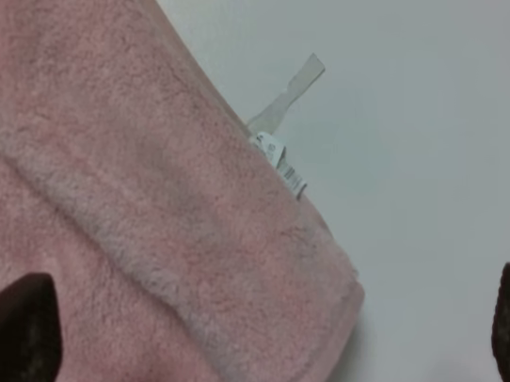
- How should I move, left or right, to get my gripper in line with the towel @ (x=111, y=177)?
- left
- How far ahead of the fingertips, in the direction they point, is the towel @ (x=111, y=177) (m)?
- 0.046 meters
